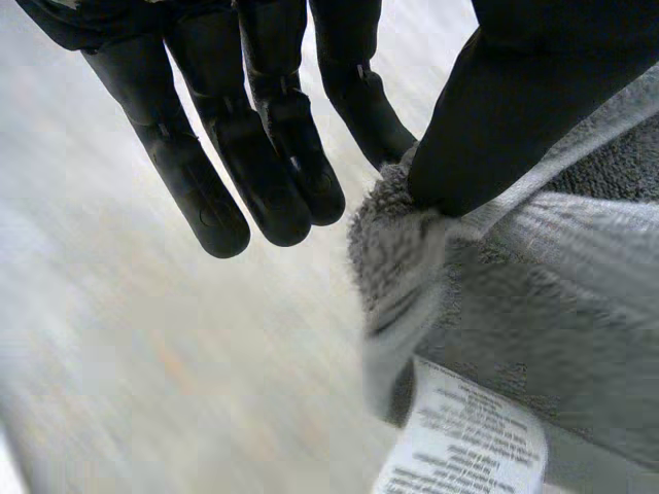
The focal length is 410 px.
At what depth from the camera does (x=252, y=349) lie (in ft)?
1.771

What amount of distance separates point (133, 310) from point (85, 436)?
0.163m

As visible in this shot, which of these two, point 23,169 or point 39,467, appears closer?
point 39,467

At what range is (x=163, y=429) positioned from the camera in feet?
1.656

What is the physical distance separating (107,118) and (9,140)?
144mm

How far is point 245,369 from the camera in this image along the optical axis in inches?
20.93

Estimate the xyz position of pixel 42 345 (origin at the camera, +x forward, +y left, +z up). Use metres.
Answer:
(0.528, 0.379, -0.125)

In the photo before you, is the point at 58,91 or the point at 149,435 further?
the point at 58,91

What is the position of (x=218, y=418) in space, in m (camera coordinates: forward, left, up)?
(0.511, 0.142, -0.214)

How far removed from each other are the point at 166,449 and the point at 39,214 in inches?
14.76

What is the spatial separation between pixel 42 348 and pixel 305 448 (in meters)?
0.367

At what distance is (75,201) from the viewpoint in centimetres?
58.1

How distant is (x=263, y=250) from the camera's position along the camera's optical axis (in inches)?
23.04

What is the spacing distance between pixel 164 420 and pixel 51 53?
0.594 meters

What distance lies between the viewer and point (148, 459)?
495mm

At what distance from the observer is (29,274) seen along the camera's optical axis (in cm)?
55.2

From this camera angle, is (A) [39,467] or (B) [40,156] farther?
(B) [40,156]

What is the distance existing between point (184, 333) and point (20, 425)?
8.82 inches

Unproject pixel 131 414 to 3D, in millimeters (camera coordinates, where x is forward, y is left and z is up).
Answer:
(508, 253, -208)

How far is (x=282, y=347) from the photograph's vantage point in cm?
54.1

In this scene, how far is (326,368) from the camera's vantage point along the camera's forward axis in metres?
0.532
